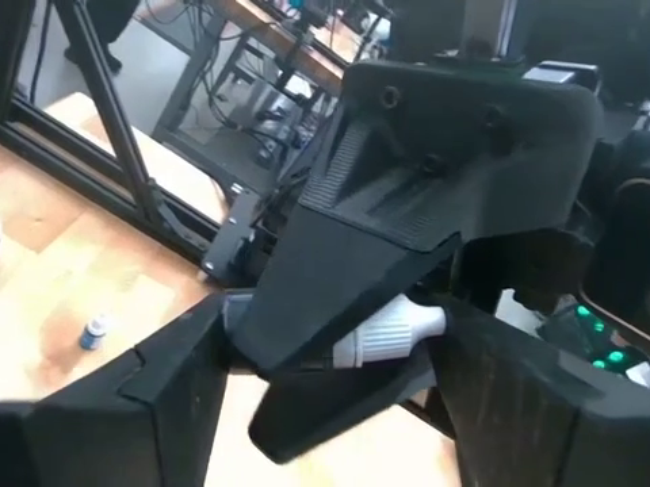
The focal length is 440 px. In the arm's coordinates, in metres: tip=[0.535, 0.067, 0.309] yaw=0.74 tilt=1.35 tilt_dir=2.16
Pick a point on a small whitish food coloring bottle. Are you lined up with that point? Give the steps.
Small whitish food coloring bottle: at (389, 333)
Going straight down, the gripper lands at: (320, 317)
Gap right in the picture: about 0.003 m
Gap up in the picture: about -0.016 m
Picture right, in the arm's axes = (cos(yaw), sin(yaw)) = (cos(0.74), sin(0.74)) = (0.738, 0.674)
Picture up, in the arm's axes = (-sin(yaw), cos(yaw)) = (-0.674, 0.738)
Move = gap right * picture right + gap up * picture up = 0.003 * (0.738, 0.674) + (-0.016) * (-0.674, 0.738) = (0.013, -0.010) m
New position = tip + move = (0.535, 0.067) + (0.013, -0.010) = (0.548, 0.057) m
Length of the move = sqrt(0.013^2 + (-0.010)^2) = 0.016 m
Lined up (within 0.02 m)? 0.016 < 0.02, so yes
